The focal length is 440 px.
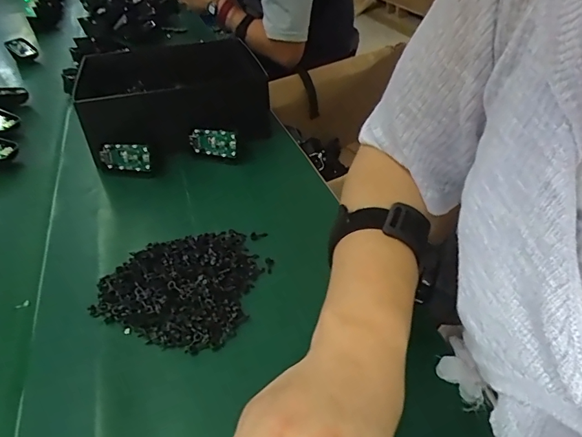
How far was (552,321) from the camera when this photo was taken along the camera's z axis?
0.151 m

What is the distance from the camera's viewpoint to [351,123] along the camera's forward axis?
43.91 inches

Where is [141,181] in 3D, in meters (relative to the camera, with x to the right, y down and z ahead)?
(-0.173, -0.042, 0.508)

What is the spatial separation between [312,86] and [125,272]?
74.5 cm

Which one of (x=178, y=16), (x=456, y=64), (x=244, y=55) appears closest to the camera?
(x=456, y=64)

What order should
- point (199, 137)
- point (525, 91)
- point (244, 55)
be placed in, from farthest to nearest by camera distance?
1. point (244, 55)
2. point (199, 137)
3. point (525, 91)

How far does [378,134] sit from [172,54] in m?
0.424

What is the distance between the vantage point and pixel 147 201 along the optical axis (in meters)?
0.503

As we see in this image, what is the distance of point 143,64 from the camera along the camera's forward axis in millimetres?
618

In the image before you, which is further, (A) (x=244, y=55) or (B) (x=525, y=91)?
(A) (x=244, y=55)

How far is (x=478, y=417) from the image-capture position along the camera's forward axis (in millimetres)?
281

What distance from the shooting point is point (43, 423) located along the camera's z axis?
61.3 cm

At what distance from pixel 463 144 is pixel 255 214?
32.9cm

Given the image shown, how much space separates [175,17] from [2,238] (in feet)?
2.486

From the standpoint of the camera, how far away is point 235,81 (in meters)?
0.559

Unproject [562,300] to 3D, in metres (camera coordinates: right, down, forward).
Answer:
(0.094, 0.029, 0.152)

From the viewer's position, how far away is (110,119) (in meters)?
0.539

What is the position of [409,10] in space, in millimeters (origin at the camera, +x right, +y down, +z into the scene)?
(711, -1249, 2619)

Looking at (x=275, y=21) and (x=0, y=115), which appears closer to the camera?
(x=0, y=115)

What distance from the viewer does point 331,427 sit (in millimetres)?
192

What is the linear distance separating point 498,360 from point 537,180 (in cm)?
7.9

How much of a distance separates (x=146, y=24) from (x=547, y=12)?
3.097 feet

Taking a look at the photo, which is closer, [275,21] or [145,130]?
[145,130]
